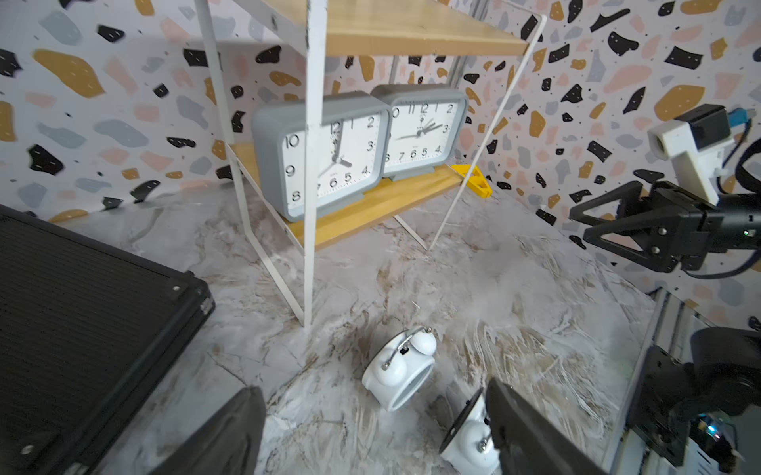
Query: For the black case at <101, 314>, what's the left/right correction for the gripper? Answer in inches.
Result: 11.6 inches left.
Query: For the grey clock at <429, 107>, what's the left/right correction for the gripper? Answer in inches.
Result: 2.7 inches right.
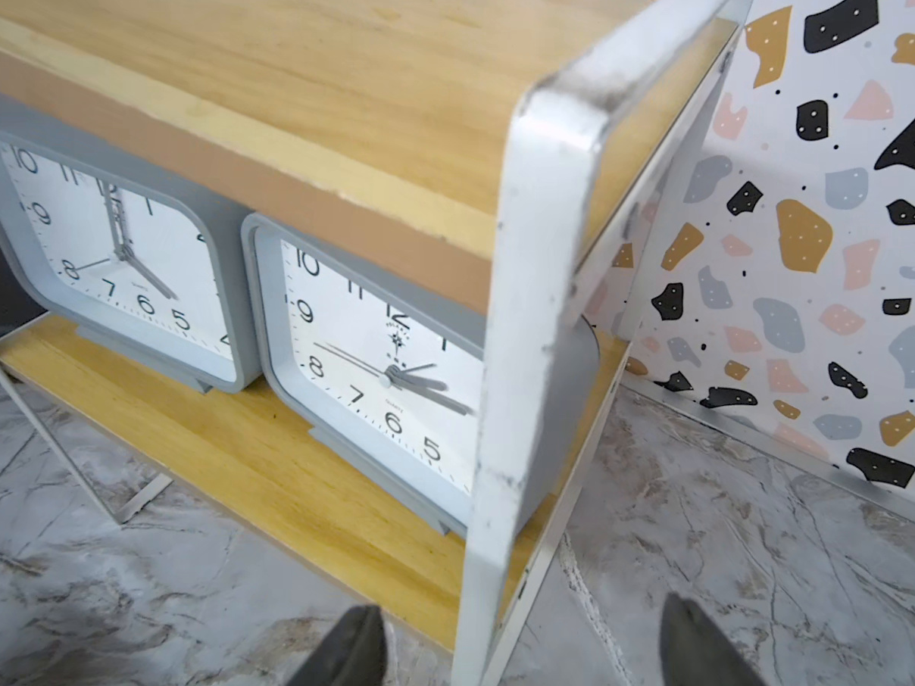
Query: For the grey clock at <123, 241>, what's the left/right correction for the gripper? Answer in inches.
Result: 7.5 inches left.
